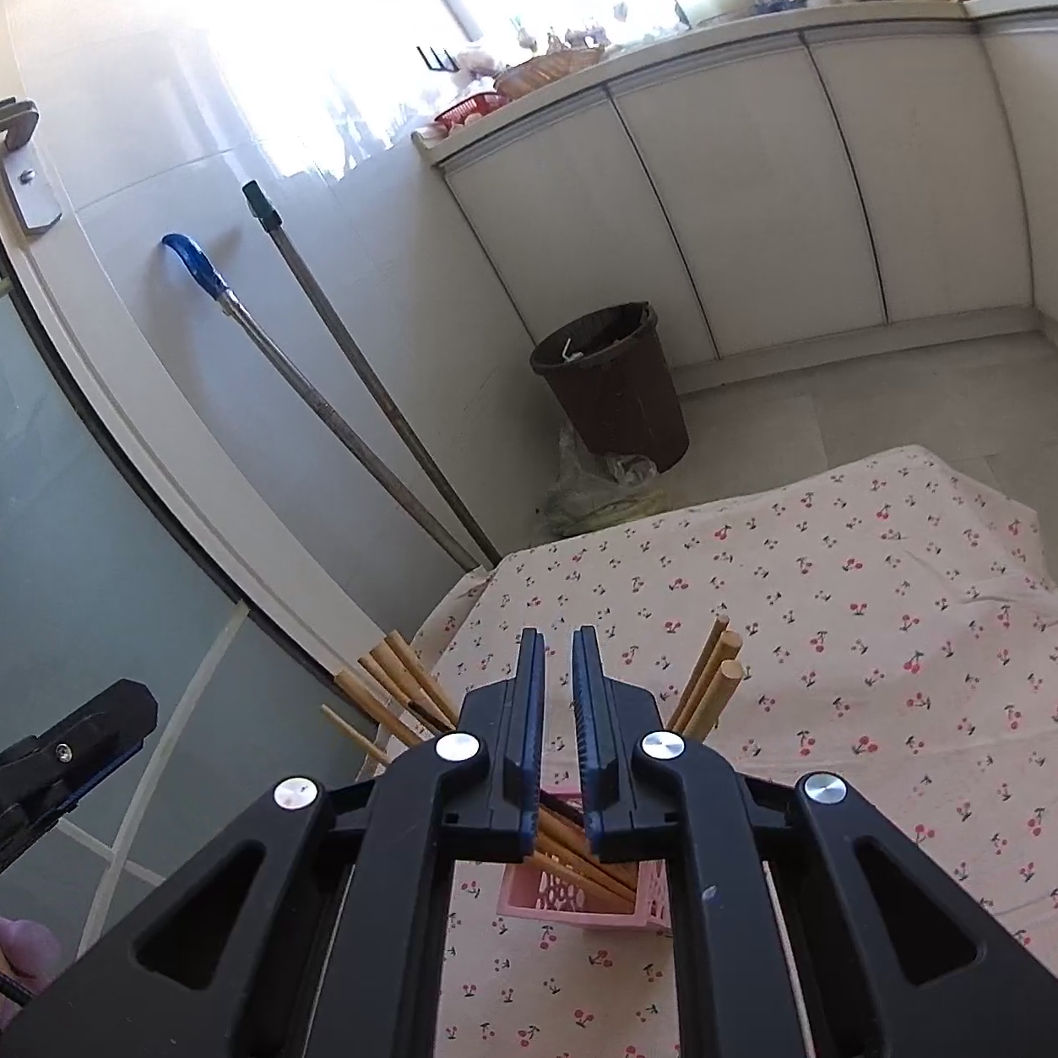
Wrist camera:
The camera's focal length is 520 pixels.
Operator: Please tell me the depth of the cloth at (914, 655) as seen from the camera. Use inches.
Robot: 11.2 inches.
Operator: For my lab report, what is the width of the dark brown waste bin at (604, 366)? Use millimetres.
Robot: The dark brown waste bin at (604, 366): about 214 millimetres.
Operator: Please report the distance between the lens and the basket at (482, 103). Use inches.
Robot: It's roughly 34.2 inches from the lens.
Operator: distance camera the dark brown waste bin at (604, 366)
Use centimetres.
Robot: Depth: 86.8 centimetres.
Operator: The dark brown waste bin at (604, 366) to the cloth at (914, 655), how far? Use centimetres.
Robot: That's roughly 70.1 centimetres.
